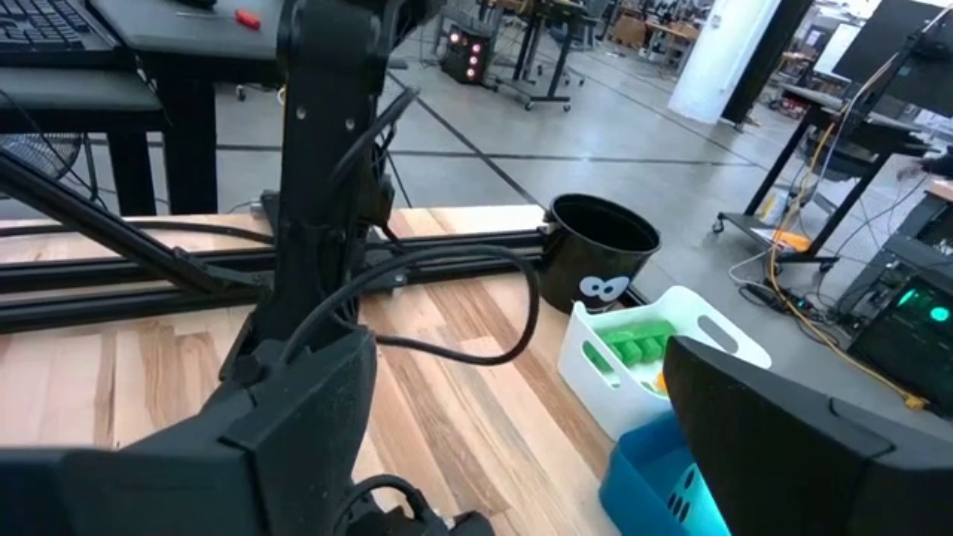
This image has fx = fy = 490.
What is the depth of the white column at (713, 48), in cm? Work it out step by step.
True span ≈ 58.4 cm
Opposite edges: (697, 40), (745, 65)
Span in pixels = sqrt((745 - 697)^2 + (65 - 40)^2) = 54 px
Depth = focal length * true span / span in pixels = 490 * 58.4 / 54 = 529.9 cm
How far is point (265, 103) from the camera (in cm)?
337.3
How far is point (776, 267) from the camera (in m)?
3.10
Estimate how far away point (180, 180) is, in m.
0.80
